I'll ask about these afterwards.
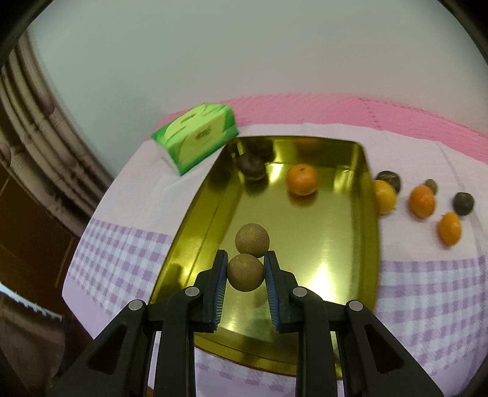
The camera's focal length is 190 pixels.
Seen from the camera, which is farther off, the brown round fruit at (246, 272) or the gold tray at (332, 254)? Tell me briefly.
The gold tray is the more distant one.
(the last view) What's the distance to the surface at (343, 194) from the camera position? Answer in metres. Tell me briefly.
It's about 0.206 m away.
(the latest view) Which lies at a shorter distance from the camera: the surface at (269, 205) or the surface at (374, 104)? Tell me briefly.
The surface at (269, 205), by the look of it.
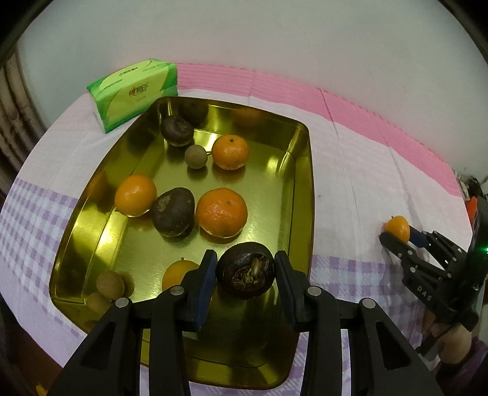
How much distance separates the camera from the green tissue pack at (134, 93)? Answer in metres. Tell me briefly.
0.194 m.
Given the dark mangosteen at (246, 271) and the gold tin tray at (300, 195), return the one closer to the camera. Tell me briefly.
That would be the dark mangosteen.
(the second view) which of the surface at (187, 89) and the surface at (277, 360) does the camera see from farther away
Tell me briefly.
The surface at (187, 89) is the more distant one.
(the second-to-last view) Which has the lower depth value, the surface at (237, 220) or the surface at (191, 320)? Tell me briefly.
The surface at (191, 320), I think.
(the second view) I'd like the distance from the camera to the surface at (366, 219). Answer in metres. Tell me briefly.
Somewhere near 0.196 m.
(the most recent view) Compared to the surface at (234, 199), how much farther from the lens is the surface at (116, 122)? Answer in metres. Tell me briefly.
Around 0.060 m, I think.
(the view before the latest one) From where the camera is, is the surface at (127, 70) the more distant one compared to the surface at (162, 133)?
yes
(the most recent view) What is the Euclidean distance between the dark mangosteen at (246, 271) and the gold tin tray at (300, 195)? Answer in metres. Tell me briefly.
Just about 0.095 m.
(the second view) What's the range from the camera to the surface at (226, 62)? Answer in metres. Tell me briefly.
Approximately 0.340 m.
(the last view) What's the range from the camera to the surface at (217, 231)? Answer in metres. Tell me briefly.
The camera is 0.142 m from the surface at (217, 231).
